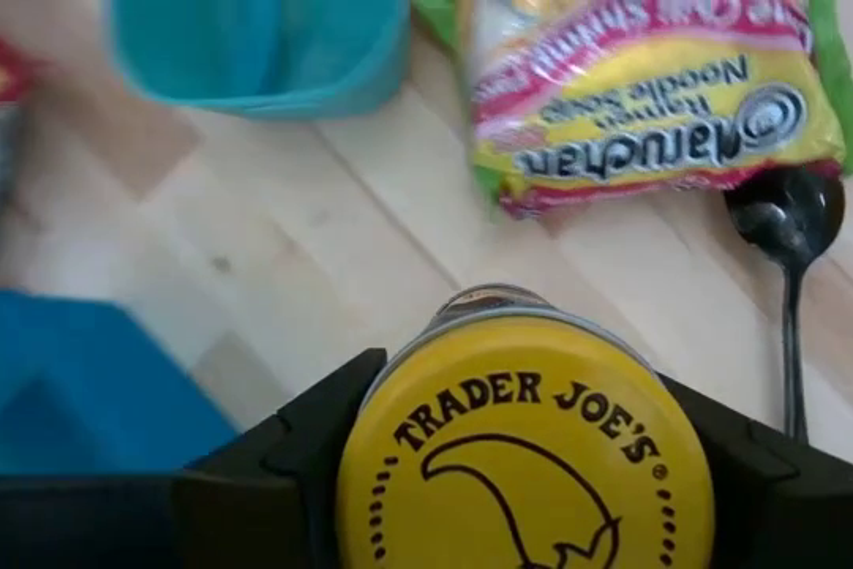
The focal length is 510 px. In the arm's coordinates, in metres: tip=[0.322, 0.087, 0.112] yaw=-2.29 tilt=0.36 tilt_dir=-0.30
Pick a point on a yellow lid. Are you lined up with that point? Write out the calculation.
Yellow lid: pixel (523, 465)
Going straight down, the gripper lands at: (499, 373)
Gap right in the picture ~ 0.006 m
Gap up in the picture ~ -0.002 m
Picture right, in the arm's axes = (cos(yaw), sin(yaw)) = (cos(-2.29), sin(-2.29)) = (-0.659, -0.752)
Picture up, in the arm's axes = (-sin(yaw), cos(yaw)) = (0.752, -0.659)
Move = gap right * picture right + gap up * picture up = 0.006 * (-0.659, -0.752) + (-0.002) * (0.752, -0.659) = (-0.005, -0.003) m
Target = tip + move = (0.322, 0.087) + (-0.005, -0.003) = (0.317, 0.084) m
Length of the move = sqrt((-0.005)**2 + (-0.003)**2) = 0.006 m
Lined up (within 0.02 m)? 0.006 < 0.02, so yes
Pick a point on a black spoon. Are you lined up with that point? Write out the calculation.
Black spoon: pixel (787, 206)
Going straight down, the gripper lands at: (499, 373)
Gap right in the picture ~ 0.106 m
Gap up in the picture ~ 0.048 m
Picture right, in the arm's axes = (cos(yaw), sin(yaw)) = (cos(-2.29), sin(-2.29)) = (-0.659, -0.752)
Picture up, in the arm's axes = (-sin(yaw), cos(yaw)) = (0.752, -0.659)
Move = gap right * picture right + gap up * picture up = 0.106 * (-0.659, -0.752) + 0.048 * (0.752, -0.659) = (-0.034, -0.111) m
Target = tip + move = (0.322, 0.087) + (-0.034, -0.111) = (0.288, -0.024) m
Length of the move = sqrt((-0.034)**2 + (-0.111)**2) = 0.116 m
Lined up (within 0.02 m)? 0.116 >= 0.02, so no
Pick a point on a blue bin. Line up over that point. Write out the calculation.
Blue bin: pixel (247, 57)
Going straight down, the gripper lands at: (499, 373)
Gap right in the picture ~ -0.118 m
Gap up in the picture ~ 0.116 m
Picture right, in the arm's axes = (cos(yaw), sin(yaw)) = (cos(-2.29), sin(-2.29)) = (-0.659, -0.752)
Picture up, in the arm's axes = (-sin(yaw), cos(yaw)) = (0.752, -0.659)
Move = gap right * picture right + gap up * picture up = -0.118 * (-0.659, -0.752) + 0.116 * (0.752, -0.659) = (0.165, 0.012) m
Target = tip + move = (0.322, 0.087) + (0.165, 0.012) = (0.487, 0.099) m
Length of the move = sqrt(0.165**2 + 0.012**2) = 0.165 m
Already lined up (within 0.02 m)? 0.165 >= 0.02, so no
